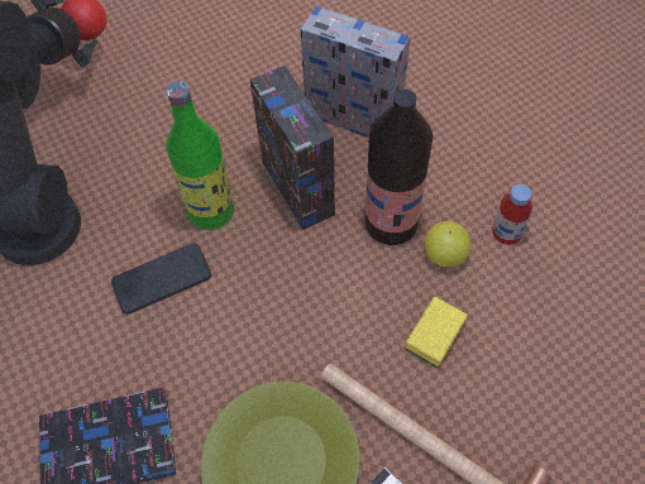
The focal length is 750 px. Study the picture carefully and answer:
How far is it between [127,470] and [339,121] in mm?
654

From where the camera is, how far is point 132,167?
1.287 metres

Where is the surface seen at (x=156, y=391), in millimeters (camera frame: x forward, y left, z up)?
(1073, 232, -208)

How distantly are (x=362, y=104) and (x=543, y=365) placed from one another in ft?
1.655

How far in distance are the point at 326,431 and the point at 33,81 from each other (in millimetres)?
656

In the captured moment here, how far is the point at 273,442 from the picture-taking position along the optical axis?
3.440 feet

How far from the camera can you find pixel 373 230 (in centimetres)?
118.7

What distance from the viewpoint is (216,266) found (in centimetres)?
119.0

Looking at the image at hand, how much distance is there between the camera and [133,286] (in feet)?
3.827

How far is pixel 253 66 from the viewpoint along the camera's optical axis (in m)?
1.397

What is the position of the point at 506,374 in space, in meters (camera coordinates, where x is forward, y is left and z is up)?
(1.091, -0.267, -0.192)

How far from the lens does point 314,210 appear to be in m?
1.183

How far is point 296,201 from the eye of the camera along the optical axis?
1.169m

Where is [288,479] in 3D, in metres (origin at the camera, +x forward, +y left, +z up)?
(1.024, 0.044, -0.316)

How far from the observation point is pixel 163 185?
1.268 meters
